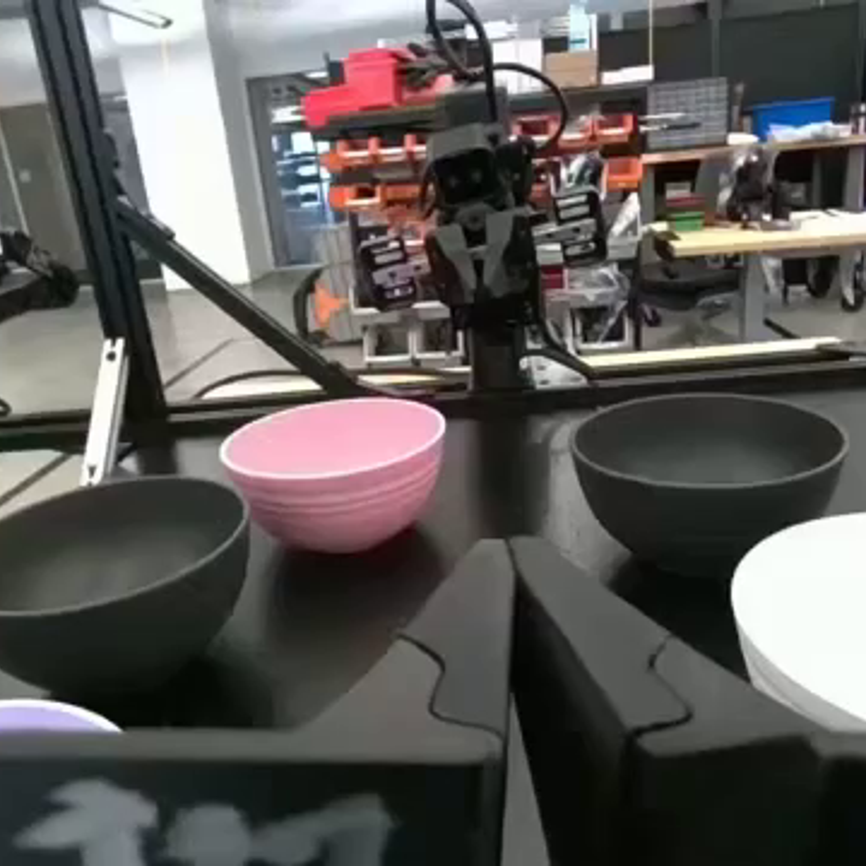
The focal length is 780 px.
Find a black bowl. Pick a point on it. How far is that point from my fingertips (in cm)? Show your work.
Where the fingertips would meet: at (505, 570), depth ≈ 10.9 cm
Black bowl: at (706, 467), depth ≈ 52.0 cm
Forward = object depth - fingertip depth = 52.0 - 10.9 = 41.1 cm
Right of the fingertips ≈ 17.4 cm
Down from the fingertips ≈ 0.2 cm
Distance = sqrt(forward^2 + right^2 + down^2) = sqrt(41.1^2 + 17.4^2 + 0.2^2) = 44.6 cm
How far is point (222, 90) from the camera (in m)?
4.91
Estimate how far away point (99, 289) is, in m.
0.76
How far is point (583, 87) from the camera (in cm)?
242.9
